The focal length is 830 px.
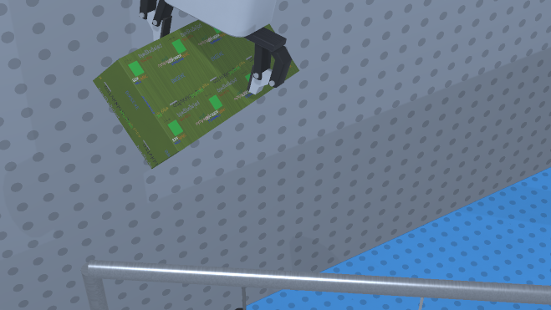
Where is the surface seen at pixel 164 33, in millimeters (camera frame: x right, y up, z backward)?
(-96, 106, -719)

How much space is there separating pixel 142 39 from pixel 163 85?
1.151 feet

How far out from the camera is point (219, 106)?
68.9cm

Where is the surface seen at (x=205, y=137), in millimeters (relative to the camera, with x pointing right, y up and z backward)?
(-96, 24, -1139)

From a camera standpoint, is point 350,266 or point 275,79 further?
point 350,266

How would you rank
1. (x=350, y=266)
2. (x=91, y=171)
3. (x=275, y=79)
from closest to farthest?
(x=275, y=79) → (x=350, y=266) → (x=91, y=171)

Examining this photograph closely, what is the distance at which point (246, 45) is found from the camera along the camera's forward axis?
741mm

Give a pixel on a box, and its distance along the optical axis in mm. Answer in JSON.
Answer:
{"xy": [181, 88], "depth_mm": 667}

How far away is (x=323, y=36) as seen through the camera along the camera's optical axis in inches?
44.96

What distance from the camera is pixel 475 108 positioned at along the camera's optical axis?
1434 mm

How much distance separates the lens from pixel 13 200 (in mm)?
1030

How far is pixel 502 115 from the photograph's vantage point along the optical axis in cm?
149.2

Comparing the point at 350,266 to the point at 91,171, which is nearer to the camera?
the point at 350,266

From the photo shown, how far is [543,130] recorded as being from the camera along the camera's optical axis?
5.235ft

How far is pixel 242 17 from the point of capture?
0.642 meters

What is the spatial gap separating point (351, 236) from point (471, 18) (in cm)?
43.1

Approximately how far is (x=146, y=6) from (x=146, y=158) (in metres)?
0.139

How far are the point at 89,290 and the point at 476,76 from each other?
0.994 metres
